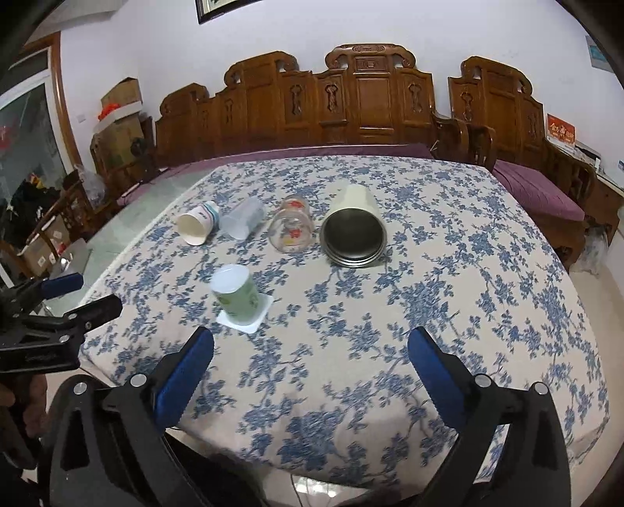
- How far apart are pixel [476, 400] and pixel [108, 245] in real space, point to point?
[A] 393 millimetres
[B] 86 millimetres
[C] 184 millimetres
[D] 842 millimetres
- D
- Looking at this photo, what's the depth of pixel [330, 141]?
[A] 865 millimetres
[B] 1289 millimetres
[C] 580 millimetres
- B
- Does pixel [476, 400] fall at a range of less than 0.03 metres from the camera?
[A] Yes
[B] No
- B
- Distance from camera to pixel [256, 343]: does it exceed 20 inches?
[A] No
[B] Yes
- A
